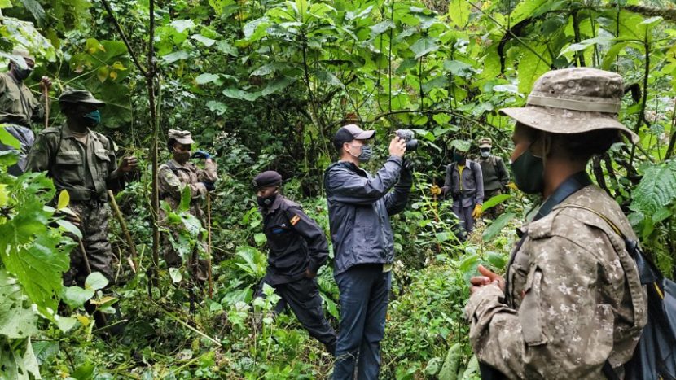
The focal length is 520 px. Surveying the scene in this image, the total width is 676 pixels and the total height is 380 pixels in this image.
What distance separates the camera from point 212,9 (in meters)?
8.73

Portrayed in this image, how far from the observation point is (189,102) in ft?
26.0

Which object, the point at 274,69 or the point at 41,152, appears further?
the point at 274,69

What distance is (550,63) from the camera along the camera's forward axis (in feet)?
8.75

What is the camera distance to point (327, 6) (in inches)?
205

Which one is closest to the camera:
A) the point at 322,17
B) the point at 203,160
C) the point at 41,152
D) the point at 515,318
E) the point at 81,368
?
the point at 515,318

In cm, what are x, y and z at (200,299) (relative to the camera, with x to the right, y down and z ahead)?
(-144, 114, 541)

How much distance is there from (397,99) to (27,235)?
4.67m

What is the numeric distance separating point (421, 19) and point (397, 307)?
2.75 m

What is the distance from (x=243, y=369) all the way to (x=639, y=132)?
270cm

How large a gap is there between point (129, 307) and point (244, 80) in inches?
169

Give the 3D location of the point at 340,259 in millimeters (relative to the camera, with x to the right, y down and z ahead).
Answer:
(16, 540, 3988)

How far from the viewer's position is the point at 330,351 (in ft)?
15.6

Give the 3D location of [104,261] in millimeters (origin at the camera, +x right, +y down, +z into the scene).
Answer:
(-2189, 672, 4855)

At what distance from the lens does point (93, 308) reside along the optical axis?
14.7 feet

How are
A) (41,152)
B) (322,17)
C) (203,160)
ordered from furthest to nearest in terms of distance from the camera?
(203,160) > (322,17) > (41,152)

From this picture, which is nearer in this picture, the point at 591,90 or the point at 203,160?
the point at 591,90

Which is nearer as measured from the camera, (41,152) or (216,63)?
(41,152)

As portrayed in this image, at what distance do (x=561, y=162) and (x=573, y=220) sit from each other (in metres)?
0.25

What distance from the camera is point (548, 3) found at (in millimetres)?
2420

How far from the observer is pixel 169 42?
296 inches

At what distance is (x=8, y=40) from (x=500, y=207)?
8388 millimetres

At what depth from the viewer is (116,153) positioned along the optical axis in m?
7.51
